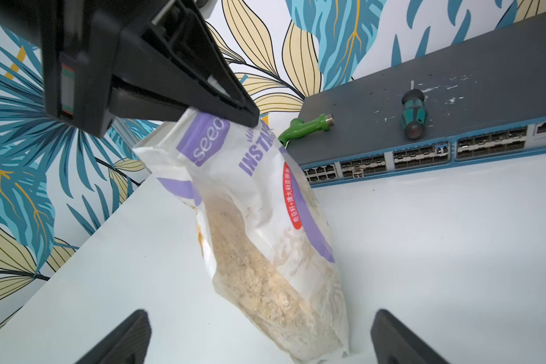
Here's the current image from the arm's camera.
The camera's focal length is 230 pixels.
the green plastic tap @ (300, 128) sideways correction ... 70mm to the right
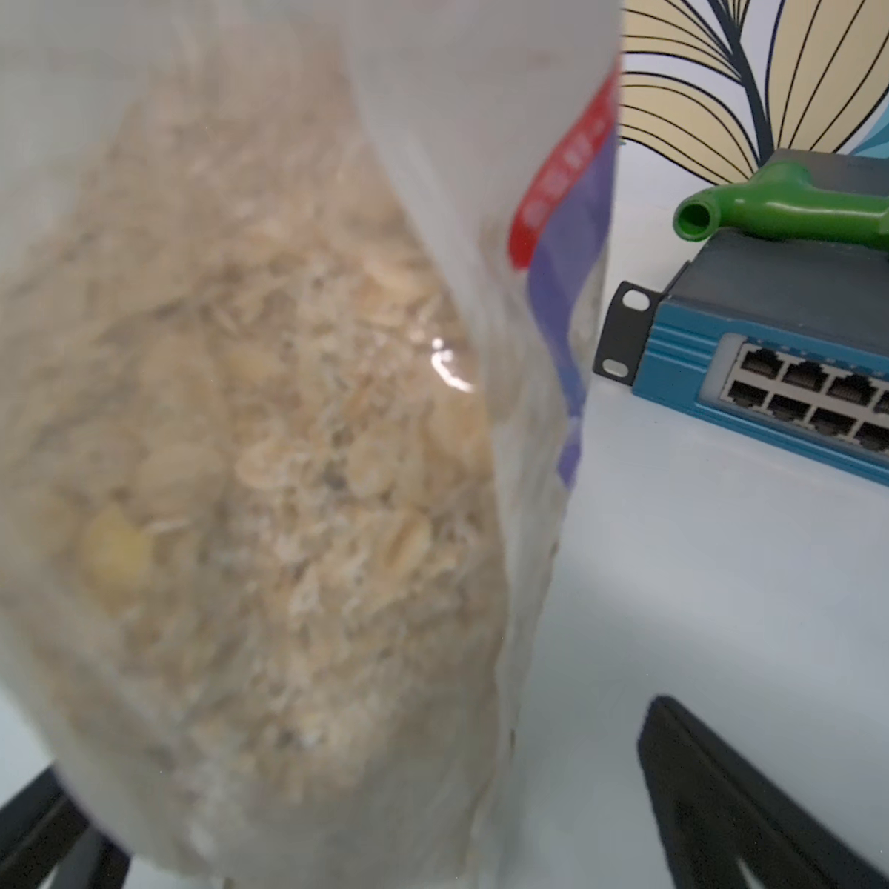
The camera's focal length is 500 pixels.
the green tap @ (776, 208) sideways correction ... 172mm to the right
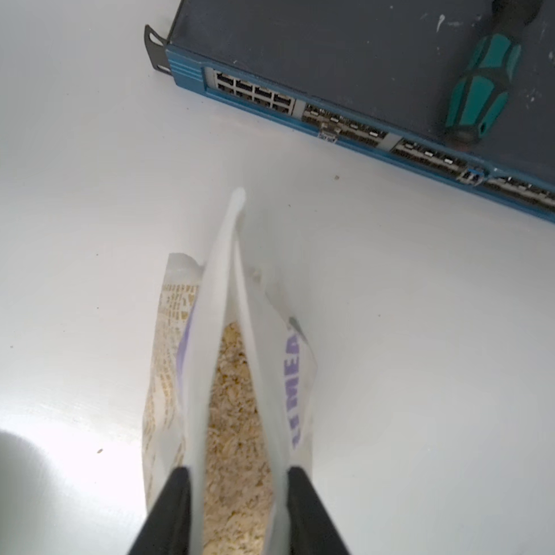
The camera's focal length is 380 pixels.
the green-handled screwdriver @ (478, 96) sideways correction ... 137mm to the right
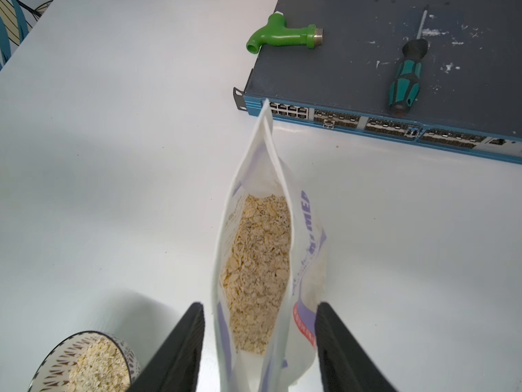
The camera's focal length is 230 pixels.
the green pipe fitting @ (274, 34) sideways correction ... 19mm to the right
